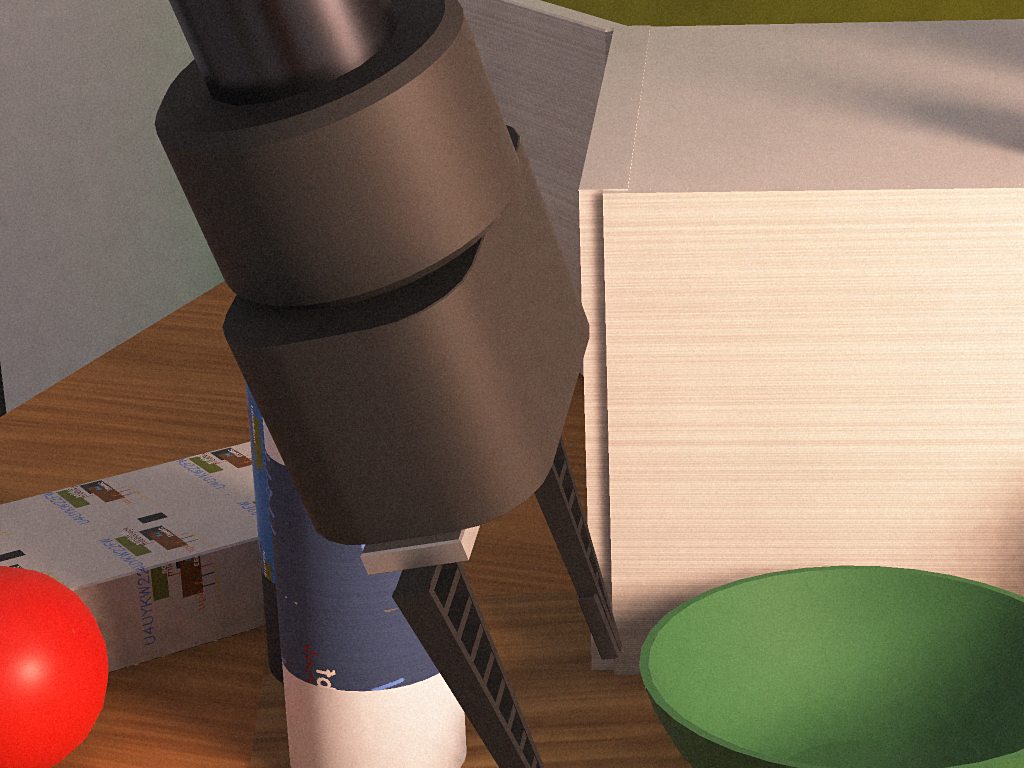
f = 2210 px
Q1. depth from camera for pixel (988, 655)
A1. 29.2 in.

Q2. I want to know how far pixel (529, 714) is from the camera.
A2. 30.5 in.

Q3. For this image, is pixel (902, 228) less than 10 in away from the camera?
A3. No.

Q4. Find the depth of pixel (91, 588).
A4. 31.6 in.

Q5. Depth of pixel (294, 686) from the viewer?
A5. 28.5 in.

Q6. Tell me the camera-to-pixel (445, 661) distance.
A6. 19.1 in.

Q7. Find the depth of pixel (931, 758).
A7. 28.7 in.

